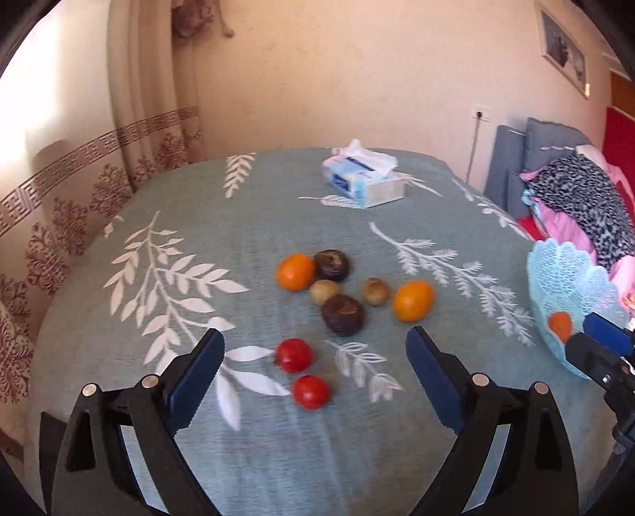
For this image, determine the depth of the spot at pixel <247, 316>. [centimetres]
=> 22.8
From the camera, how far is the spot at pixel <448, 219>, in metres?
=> 0.357
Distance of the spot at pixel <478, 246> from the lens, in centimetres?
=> 30.6
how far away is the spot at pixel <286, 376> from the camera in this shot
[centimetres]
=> 18.3
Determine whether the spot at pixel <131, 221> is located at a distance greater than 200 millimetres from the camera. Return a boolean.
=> true
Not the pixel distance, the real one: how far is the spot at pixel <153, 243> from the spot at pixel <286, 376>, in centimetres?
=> 27.8
